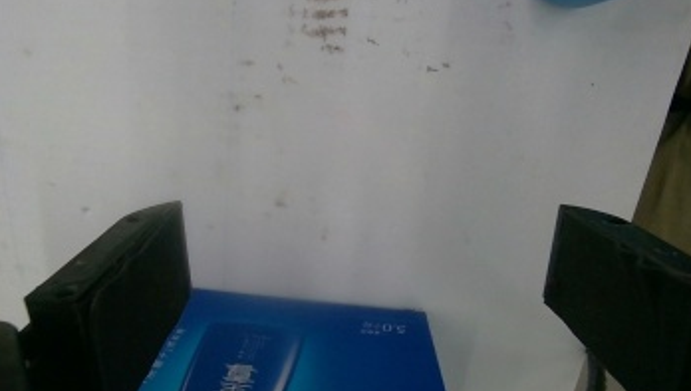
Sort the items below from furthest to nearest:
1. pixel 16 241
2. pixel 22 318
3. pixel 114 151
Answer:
pixel 22 318 > pixel 16 241 > pixel 114 151

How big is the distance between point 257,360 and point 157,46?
22.1 centimetres

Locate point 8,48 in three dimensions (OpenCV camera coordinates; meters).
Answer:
(-0.240, -0.105, 0.293)

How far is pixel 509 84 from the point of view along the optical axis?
0.297 metres

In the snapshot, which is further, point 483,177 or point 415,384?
point 483,177

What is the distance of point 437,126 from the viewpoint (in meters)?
0.305

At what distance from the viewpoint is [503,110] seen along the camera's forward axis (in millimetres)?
302

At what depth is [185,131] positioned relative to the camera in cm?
30.9

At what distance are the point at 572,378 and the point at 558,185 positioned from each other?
0.171 meters

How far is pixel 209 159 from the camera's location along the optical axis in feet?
1.031

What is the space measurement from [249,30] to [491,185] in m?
0.202

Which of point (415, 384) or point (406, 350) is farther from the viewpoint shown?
point (406, 350)

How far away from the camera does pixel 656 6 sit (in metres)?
0.284

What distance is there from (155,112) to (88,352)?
277 millimetres

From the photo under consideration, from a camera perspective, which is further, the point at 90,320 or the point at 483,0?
the point at 483,0

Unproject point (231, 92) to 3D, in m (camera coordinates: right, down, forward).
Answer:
(-0.081, -0.073, 0.300)

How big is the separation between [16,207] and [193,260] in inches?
5.81

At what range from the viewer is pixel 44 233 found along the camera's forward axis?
335 mm

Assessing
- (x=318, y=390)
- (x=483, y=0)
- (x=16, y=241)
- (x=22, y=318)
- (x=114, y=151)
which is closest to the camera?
(x=318, y=390)

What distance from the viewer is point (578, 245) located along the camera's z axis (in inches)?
3.34

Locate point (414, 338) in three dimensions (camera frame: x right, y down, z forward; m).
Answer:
(0.048, 0.102, 0.309)

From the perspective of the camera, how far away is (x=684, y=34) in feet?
0.948

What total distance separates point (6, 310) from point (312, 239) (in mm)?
280
